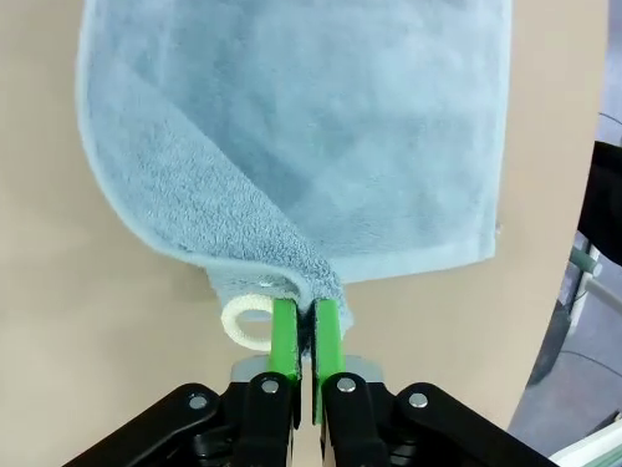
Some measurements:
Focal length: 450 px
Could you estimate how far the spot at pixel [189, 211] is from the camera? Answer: 16.3 centimeters
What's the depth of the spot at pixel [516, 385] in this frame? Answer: 40.3 centimeters
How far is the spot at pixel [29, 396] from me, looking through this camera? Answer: 27.2 centimeters
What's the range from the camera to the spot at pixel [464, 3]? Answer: 24.5 centimeters
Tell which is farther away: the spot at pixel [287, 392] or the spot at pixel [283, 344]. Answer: the spot at pixel [283, 344]
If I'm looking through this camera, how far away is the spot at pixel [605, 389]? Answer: 212.3 centimeters
